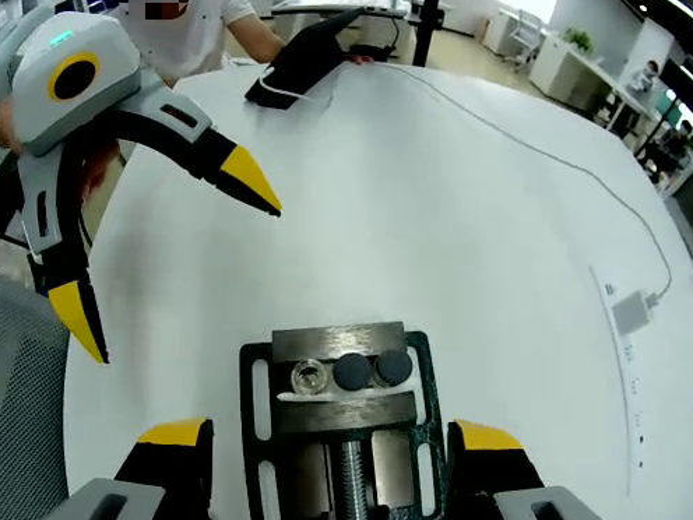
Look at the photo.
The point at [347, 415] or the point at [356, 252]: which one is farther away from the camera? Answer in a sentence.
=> The point at [356, 252] is more distant.
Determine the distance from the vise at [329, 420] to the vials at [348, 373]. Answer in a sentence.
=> I get 0.032 meters.
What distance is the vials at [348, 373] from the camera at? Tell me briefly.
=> Looks like 0.136 meters.
